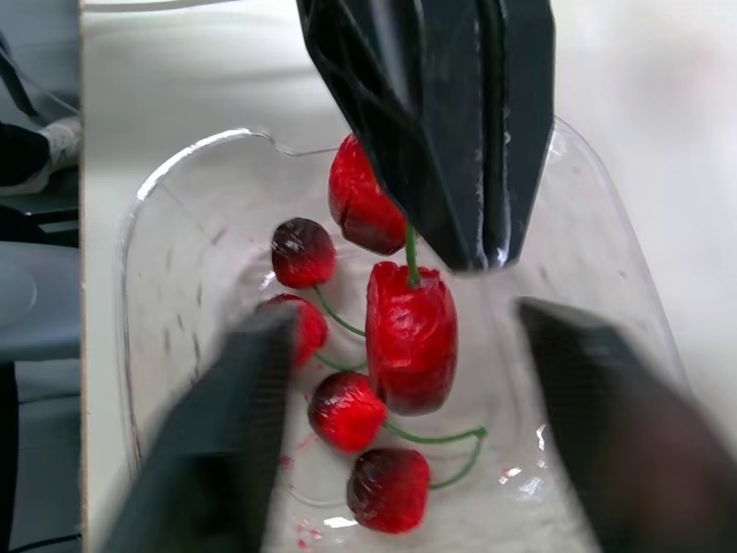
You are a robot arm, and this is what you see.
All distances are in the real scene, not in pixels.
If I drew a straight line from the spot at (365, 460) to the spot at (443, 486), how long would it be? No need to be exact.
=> 4 centimetres
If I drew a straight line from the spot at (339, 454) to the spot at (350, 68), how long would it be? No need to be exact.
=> 16 centimetres
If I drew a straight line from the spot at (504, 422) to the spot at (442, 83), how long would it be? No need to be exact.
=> 17 centimetres
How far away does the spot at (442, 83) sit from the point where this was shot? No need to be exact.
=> 6 centimetres
